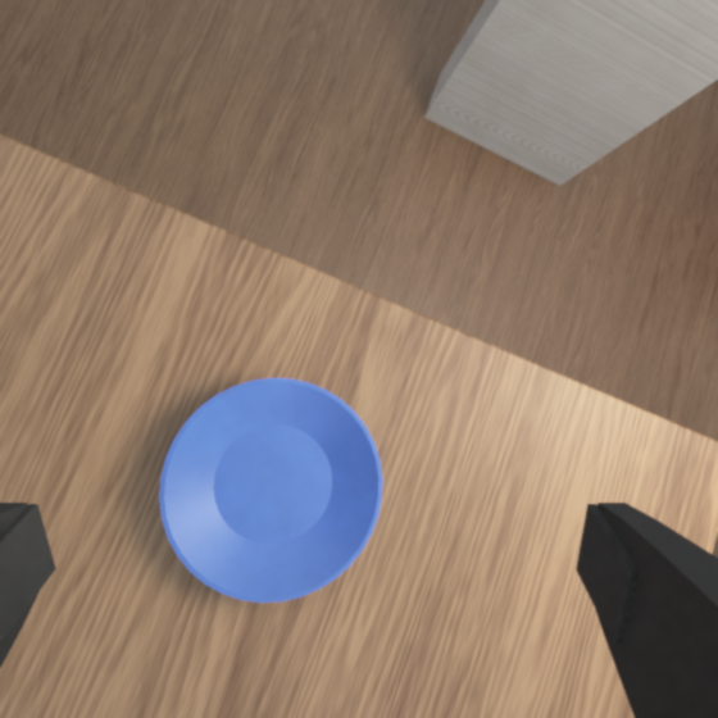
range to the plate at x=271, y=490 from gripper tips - 12 inches
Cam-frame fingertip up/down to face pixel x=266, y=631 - down
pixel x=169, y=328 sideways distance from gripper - 5 inches to the left
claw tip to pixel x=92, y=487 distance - 13 inches
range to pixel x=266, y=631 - 15 inches
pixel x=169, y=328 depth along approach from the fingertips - 11 inches
